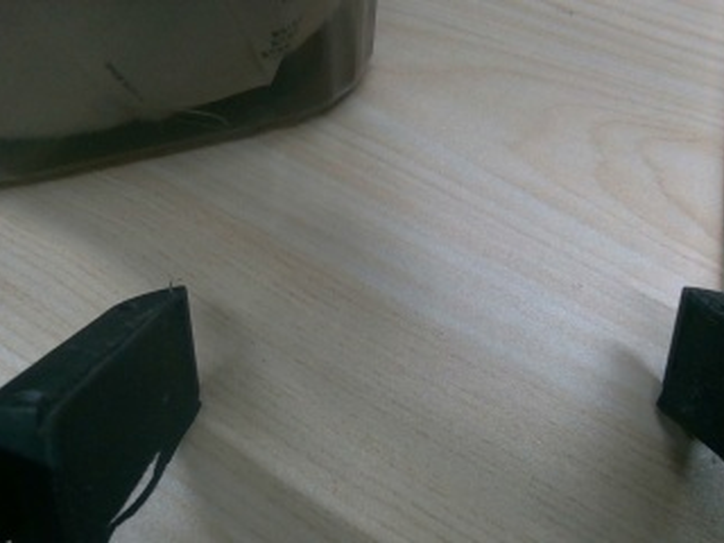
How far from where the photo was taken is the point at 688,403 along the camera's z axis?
0.252 ft

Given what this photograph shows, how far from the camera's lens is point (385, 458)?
0.092 meters

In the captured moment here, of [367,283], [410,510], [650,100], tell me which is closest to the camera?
[410,510]

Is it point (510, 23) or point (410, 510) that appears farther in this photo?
point (510, 23)

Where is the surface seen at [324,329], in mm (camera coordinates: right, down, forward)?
(-8, 12, 104)

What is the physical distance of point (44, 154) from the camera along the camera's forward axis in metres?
0.117

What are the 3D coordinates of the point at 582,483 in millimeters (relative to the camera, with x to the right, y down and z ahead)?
(41, 39, 88)

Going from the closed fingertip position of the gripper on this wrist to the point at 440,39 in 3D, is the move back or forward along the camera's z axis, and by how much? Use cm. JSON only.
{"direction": "forward", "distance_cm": 3.1}

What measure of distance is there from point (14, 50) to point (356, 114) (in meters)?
0.073

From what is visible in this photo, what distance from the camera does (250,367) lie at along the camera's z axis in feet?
0.332

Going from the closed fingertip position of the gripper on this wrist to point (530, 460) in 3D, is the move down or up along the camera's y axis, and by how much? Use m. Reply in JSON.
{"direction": "down", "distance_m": 0.029}

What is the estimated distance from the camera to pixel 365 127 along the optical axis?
0.129m

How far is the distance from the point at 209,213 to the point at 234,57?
36 millimetres

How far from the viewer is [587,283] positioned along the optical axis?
10.6 cm

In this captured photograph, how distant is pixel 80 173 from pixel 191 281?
45 mm

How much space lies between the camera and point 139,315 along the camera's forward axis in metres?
0.070

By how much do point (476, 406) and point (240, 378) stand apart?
47 millimetres

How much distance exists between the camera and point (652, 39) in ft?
0.460

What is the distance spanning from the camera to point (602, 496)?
3.42 inches

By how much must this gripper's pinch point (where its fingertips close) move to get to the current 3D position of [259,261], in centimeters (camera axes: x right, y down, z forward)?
(-3.7, -0.9, 0.0)

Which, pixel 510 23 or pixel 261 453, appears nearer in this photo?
pixel 261 453

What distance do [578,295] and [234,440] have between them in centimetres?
7.7

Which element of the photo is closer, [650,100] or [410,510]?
[410,510]

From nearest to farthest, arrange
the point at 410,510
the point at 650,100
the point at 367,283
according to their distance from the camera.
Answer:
1. the point at 410,510
2. the point at 367,283
3. the point at 650,100

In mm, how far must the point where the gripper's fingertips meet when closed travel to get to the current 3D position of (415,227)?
17

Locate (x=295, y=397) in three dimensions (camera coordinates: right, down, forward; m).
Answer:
(-0.013, 0.025, 0.098)

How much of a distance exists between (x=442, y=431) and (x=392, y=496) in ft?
0.049
